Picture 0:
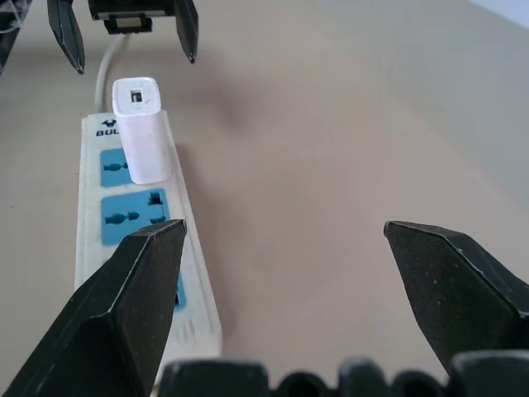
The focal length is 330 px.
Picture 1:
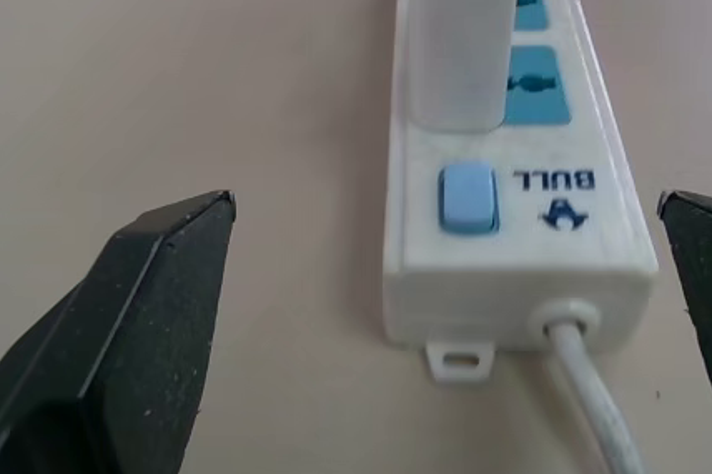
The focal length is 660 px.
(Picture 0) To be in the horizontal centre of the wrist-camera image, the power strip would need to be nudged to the right.
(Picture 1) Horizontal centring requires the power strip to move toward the left.
